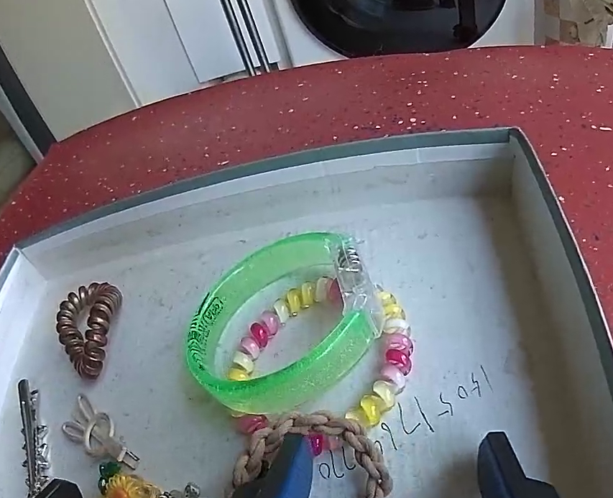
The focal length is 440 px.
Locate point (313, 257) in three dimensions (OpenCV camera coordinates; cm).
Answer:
(0.3, 0.3, 17.2)

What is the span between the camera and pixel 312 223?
20.6 cm

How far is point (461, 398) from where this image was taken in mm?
130

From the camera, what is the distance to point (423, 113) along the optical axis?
25.7cm

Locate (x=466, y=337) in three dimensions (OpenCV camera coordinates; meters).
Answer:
(0.055, 0.030, 0.144)

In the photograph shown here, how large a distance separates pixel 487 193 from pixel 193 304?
0.461 ft

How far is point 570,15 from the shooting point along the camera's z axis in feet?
2.822

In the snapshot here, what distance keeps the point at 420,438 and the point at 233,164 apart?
205 millimetres

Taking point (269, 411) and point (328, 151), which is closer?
point (269, 411)

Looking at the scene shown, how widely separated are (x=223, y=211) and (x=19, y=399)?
0.507 ft

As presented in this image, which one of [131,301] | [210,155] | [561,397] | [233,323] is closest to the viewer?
[561,397]

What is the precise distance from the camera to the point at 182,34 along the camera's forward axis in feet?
3.439

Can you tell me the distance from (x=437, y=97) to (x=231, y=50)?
0.965 metres

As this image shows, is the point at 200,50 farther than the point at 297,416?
Yes

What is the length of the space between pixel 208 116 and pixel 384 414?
28.5cm

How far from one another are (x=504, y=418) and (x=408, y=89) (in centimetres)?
23.1

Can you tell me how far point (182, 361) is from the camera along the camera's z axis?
17.4 centimetres

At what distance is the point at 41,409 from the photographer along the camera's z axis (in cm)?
18.7

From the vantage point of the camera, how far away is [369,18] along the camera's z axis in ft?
3.130

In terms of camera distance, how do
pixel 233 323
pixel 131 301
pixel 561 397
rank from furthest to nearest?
pixel 131 301, pixel 233 323, pixel 561 397

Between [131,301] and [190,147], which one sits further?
[190,147]

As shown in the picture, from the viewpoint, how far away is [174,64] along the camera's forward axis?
104.7cm

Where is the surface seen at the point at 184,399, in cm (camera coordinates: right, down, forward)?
(-5.0, 5.6, 16.2)
